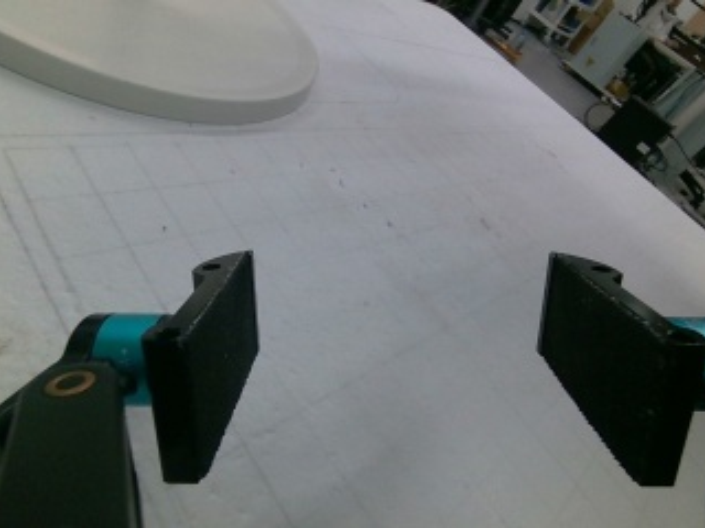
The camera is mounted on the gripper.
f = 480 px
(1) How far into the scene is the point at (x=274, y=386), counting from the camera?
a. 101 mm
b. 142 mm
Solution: b.
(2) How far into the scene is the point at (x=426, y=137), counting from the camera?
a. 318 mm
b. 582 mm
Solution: a.
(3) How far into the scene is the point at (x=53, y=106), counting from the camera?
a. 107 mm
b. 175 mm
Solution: b.
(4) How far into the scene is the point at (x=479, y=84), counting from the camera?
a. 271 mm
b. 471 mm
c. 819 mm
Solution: b.
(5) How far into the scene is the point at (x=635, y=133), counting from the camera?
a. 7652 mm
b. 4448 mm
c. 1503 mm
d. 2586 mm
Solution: d.
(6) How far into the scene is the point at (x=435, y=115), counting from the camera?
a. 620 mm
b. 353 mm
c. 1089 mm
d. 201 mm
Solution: b.
